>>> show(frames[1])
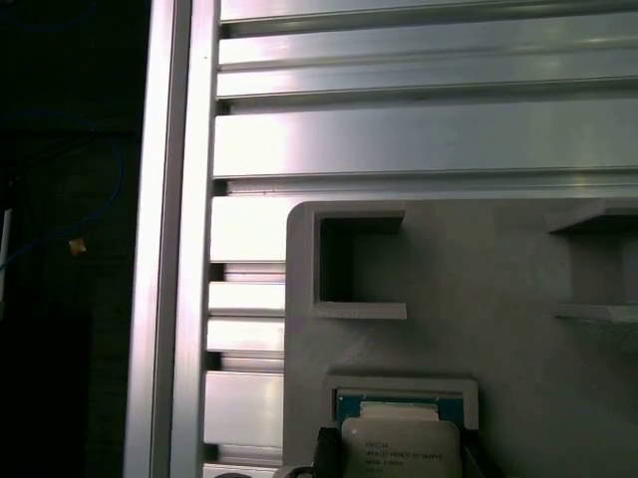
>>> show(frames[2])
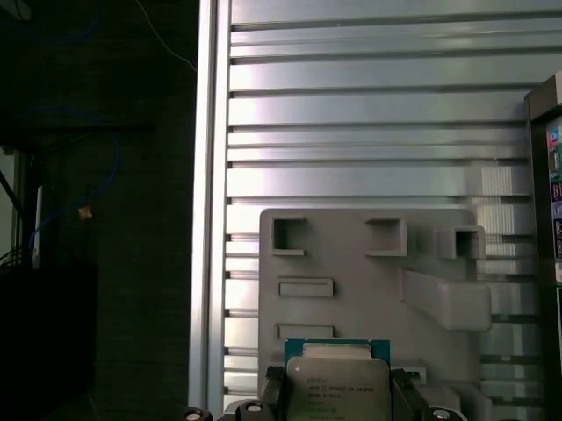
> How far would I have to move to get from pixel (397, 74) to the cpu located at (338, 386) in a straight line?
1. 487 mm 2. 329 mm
2
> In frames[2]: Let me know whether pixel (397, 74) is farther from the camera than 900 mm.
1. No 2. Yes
1
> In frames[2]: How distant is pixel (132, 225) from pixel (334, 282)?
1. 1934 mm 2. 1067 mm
2
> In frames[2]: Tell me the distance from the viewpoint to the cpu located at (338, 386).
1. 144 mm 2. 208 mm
1
